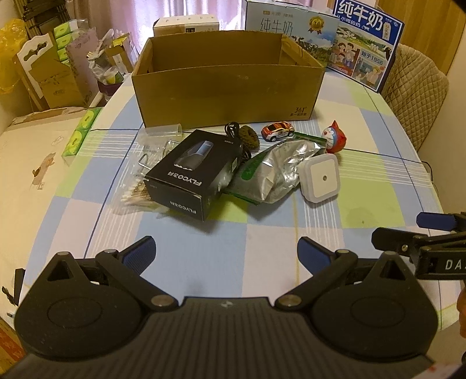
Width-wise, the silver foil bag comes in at 7.0 cm.
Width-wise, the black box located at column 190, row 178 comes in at 8.4 cm.
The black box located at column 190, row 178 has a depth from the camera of 24.0 cm.
